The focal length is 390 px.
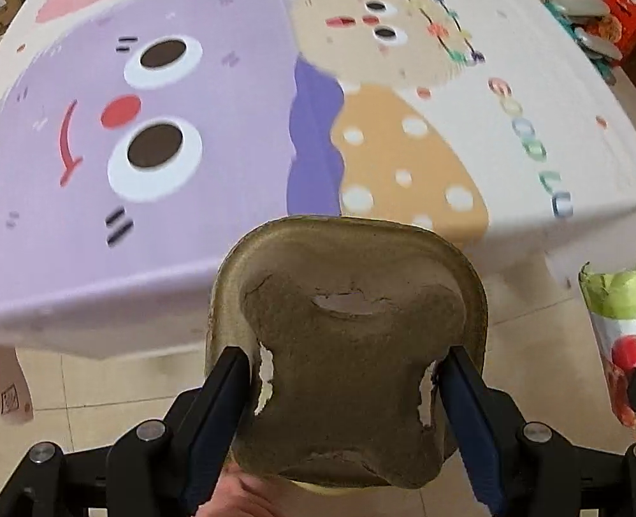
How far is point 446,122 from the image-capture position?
0.814 feet

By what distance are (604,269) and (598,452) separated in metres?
0.363

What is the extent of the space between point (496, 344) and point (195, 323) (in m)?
0.765

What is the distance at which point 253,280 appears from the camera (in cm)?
10.5

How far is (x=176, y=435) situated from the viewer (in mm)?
73

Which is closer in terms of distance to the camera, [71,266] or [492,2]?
[71,266]

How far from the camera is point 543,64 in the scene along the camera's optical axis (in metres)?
0.284

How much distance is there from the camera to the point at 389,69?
26.6 cm

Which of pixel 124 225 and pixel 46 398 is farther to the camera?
pixel 46 398

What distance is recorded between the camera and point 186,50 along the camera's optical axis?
0.272 meters

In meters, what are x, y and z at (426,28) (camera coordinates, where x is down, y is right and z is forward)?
(-0.201, 0.092, 0.290)

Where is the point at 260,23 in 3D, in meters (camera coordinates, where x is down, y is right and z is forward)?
(-0.197, -0.051, 0.285)

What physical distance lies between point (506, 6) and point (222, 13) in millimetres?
293

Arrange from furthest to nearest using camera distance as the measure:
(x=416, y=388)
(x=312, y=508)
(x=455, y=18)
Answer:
1. (x=312, y=508)
2. (x=455, y=18)
3. (x=416, y=388)

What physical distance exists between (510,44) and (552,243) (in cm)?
18.8

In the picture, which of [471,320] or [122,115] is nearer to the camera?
[471,320]

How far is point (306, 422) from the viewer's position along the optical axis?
0.320 feet

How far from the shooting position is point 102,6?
1.007 ft

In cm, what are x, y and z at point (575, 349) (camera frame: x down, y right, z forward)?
(23.5, 65.9, 83.2)

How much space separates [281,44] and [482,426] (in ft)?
0.957

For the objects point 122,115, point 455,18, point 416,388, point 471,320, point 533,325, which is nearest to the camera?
point 416,388

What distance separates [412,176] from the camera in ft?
0.755

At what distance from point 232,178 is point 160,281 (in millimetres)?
74
